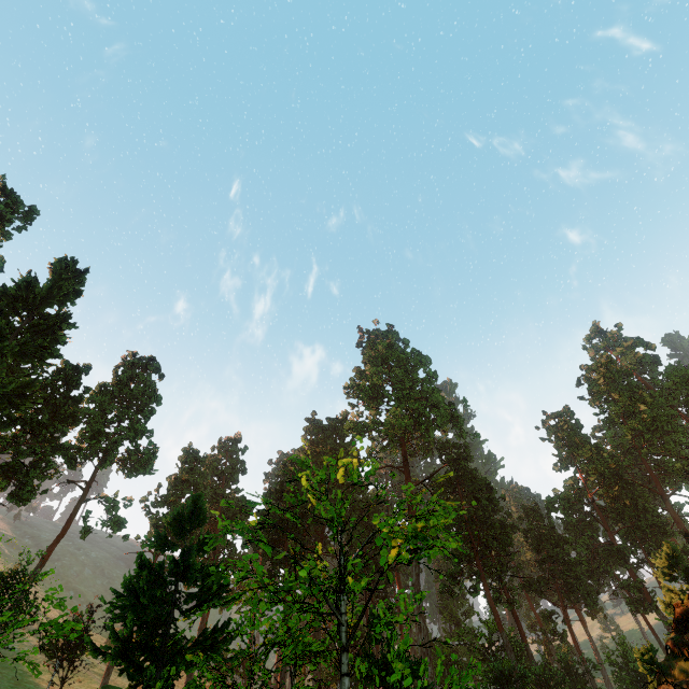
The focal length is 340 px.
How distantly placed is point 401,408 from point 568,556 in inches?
1169

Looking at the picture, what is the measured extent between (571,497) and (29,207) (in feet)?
264

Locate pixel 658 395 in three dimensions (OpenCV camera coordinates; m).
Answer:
(48.74, 7.94, 53.50)

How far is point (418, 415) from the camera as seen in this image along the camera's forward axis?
166ft

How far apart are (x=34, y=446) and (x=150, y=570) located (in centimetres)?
2052

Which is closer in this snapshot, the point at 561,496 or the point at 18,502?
the point at 18,502

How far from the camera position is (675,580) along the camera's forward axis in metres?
26.8

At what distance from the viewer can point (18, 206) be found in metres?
39.9

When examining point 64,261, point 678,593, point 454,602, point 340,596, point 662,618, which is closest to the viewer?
point 340,596

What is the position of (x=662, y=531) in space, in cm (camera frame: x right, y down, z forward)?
(3974, 2333, 4303)

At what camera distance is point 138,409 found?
1601 inches

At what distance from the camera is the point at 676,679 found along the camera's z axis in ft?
31.0

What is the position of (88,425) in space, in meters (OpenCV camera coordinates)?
(-26.25, 8.35, 35.38)

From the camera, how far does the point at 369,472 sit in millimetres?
13586

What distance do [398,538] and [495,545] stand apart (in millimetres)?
42124

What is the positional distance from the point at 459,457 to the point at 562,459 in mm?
19342

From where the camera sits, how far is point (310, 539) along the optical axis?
51.1 metres

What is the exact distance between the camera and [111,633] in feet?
53.6

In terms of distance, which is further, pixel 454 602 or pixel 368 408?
pixel 454 602

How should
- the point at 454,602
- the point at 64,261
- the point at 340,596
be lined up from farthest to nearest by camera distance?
the point at 454,602
the point at 64,261
the point at 340,596

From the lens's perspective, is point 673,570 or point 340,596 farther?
point 673,570

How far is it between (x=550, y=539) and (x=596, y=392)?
25814mm

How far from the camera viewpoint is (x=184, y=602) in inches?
746
